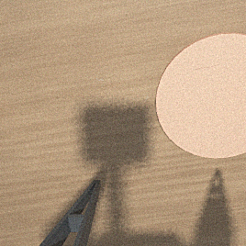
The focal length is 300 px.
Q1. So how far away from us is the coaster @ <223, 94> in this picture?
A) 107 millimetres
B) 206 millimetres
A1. B)

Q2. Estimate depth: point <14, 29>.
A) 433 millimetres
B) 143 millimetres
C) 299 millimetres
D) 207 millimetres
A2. D)

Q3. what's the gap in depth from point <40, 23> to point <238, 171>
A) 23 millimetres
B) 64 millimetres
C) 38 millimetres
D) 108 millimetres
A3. C)

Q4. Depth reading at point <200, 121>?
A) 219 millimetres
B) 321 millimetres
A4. A)

